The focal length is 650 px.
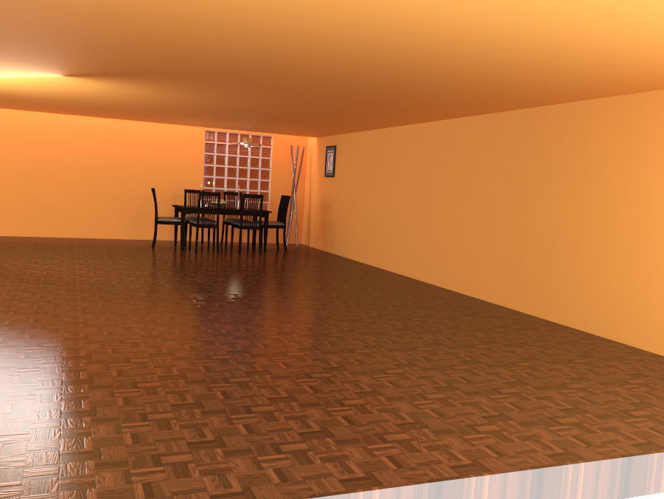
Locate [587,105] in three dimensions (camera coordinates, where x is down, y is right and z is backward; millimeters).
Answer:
(-1075, 1909, -4878)

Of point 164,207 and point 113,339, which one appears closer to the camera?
point 113,339

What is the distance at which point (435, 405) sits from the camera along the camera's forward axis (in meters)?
2.94

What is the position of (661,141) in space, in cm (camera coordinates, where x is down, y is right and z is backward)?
(-70, 215, -426)

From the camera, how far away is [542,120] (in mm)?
5352

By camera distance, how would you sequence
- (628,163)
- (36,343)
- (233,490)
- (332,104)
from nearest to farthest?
1. (233,490)
2. (36,343)
3. (628,163)
4. (332,104)

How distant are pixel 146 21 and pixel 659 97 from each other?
3235 millimetres

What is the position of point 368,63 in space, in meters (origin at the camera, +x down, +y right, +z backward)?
(-1.13, 0.22, -4.00)

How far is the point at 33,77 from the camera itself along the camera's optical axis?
5.52 metres

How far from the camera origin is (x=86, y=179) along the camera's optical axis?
949 cm

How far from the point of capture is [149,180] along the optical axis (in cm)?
981

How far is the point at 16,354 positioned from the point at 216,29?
195cm

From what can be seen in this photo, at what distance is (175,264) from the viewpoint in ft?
23.8

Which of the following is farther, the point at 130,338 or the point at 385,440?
the point at 130,338

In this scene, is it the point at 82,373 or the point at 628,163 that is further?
the point at 628,163

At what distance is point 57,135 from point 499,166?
6.43m

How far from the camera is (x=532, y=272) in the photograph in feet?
17.8

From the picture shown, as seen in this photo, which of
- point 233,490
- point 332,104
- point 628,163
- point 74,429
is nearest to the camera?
point 233,490

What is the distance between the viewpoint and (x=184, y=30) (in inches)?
136

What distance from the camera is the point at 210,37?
3.56 meters

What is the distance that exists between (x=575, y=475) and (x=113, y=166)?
8549 millimetres

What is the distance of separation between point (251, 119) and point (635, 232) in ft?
16.0

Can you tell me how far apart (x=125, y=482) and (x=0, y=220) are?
8223 mm
